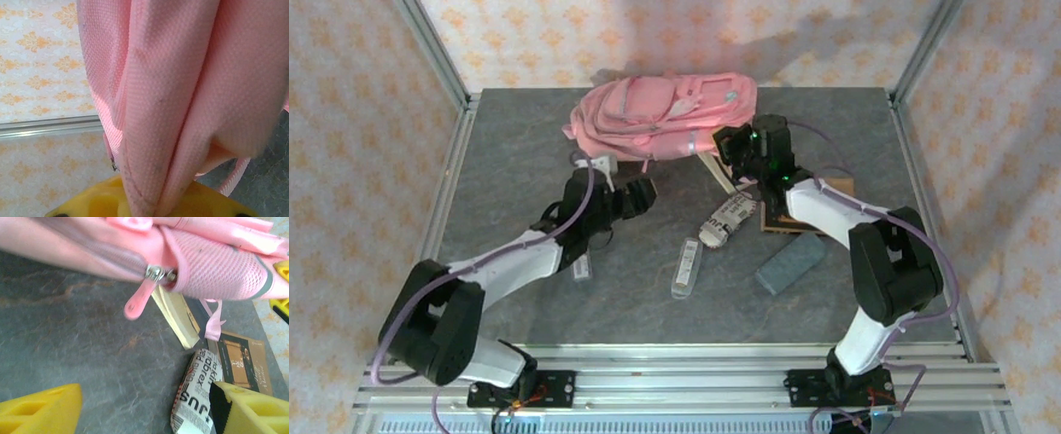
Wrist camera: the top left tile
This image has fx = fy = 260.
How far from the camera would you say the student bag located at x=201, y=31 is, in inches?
2.3in
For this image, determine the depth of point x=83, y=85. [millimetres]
649mm
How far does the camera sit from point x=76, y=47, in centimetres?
50.9cm
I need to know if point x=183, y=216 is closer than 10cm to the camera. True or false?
True
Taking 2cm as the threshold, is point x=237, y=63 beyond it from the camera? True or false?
True
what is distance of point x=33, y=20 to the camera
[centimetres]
42.3cm
